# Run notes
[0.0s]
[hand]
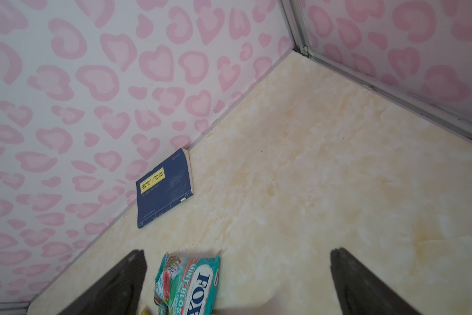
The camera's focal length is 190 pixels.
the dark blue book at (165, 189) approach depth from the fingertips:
343 millimetres
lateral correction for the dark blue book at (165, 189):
179 millimetres to the left
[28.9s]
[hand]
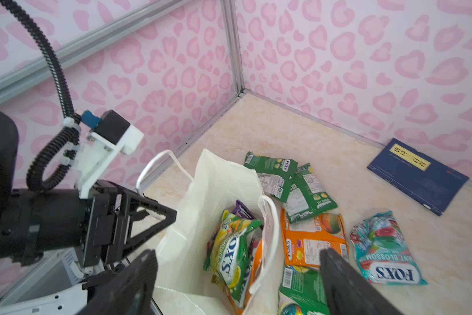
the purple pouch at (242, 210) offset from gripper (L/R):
19 millimetres to the right
